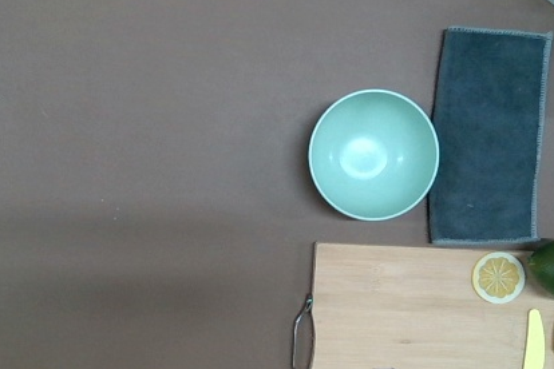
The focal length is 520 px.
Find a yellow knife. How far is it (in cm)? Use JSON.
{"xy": [535, 342], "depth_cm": 57.8}
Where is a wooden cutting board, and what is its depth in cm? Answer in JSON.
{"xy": [395, 308], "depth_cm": 57.5}
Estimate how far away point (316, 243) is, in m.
0.57
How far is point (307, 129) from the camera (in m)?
0.58
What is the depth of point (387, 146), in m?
0.56
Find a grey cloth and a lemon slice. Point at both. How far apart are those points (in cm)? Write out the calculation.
Grey cloth: pixel (490, 87), depth ≈ 57.1 cm
Lemon slice: pixel (497, 274), depth ≈ 57.2 cm
Offset across the image ≈ 20.8 cm
Depth offset = 57.2 - 57.1 = 0.1 cm
Straight-line distance = sqrt(offset across the image^2 + depth offset^2) = sqrt(20.8^2 + 0.1^2) = 20.8 cm
